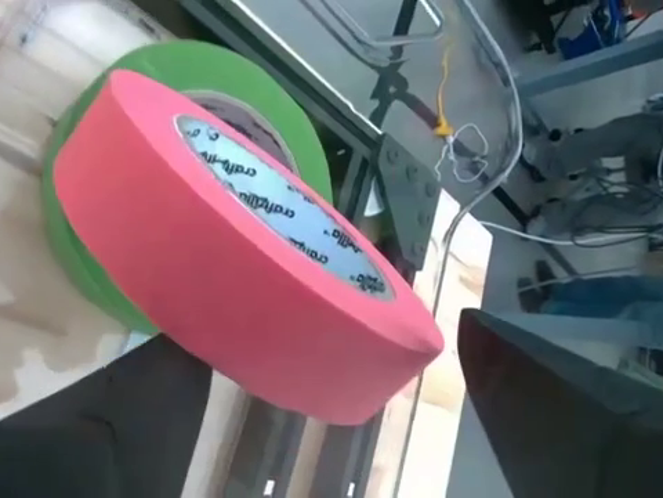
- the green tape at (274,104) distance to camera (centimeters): 19.5
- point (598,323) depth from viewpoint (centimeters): 183.7
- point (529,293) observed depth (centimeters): 231.3
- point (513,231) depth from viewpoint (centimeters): 224.0
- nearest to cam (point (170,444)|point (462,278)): point (170,444)
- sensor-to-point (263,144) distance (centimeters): 19.1
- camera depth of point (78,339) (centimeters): 16.0
